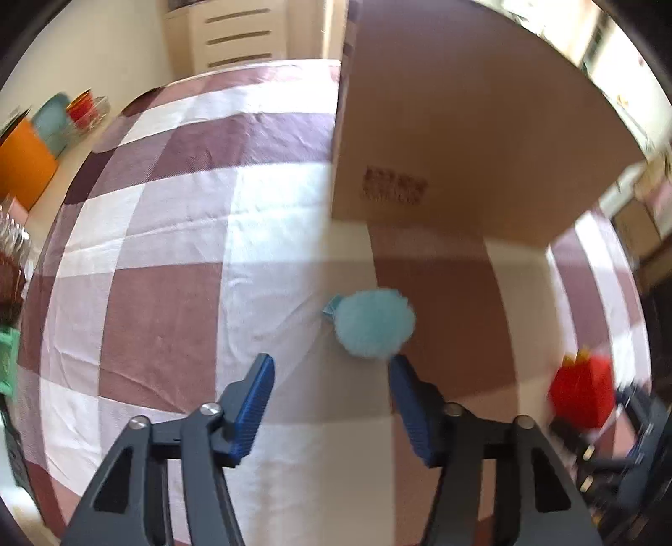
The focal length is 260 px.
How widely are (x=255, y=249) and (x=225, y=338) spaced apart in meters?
0.066

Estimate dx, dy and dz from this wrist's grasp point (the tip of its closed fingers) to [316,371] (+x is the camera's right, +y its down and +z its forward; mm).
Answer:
(-10, 18, 17)

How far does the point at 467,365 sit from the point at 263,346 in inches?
5.29

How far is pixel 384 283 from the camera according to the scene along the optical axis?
0.560ft

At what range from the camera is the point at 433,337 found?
0.158 metres

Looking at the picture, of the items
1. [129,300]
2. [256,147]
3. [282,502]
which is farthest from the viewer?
[256,147]

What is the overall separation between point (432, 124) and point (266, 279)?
140 mm

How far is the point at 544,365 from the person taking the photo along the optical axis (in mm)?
151

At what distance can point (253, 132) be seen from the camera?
0.747ft

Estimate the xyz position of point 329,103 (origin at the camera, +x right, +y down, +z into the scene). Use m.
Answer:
(-0.005, -0.221, 0.262)

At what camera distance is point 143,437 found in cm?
5.4

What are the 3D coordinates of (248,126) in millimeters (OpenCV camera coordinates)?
(-93, -172, 233)

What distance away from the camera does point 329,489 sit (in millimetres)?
119

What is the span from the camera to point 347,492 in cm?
11.9

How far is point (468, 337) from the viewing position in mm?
159

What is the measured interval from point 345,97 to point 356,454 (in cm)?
19.6

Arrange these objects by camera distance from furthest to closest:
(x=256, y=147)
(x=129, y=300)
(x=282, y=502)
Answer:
(x=256, y=147) → (x=129, y=300) → (x=282, y=502)

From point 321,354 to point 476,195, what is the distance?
150 millimetres

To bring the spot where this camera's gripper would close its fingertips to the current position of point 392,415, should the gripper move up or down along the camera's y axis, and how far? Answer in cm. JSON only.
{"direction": "down", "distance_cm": 4.4}

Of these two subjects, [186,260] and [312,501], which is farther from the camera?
[186,260]

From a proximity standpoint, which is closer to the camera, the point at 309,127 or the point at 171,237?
the point at 171,237

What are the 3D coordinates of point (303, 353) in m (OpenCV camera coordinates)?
(-0.018, 0.042, 0.152)

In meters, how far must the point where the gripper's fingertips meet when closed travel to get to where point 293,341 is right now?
0.033

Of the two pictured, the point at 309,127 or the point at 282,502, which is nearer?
the point at 282,502

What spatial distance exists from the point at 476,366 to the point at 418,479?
85mm

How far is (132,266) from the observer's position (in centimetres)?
16.0

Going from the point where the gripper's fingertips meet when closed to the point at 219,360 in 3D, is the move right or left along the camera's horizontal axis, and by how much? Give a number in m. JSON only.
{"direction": "left", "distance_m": 0.071}
